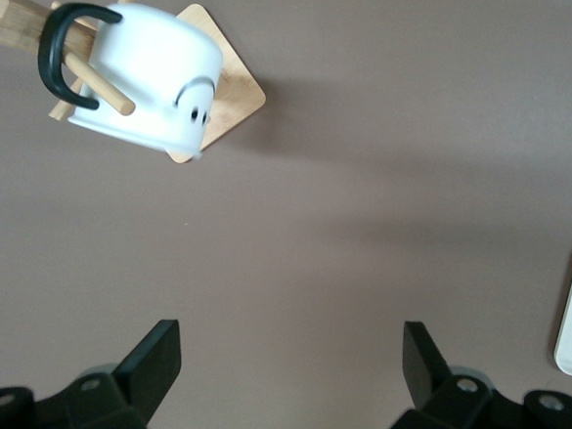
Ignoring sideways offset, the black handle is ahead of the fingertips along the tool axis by 6.9 cm.
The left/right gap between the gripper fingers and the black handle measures 13.8 cm left.
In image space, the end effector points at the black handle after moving up.
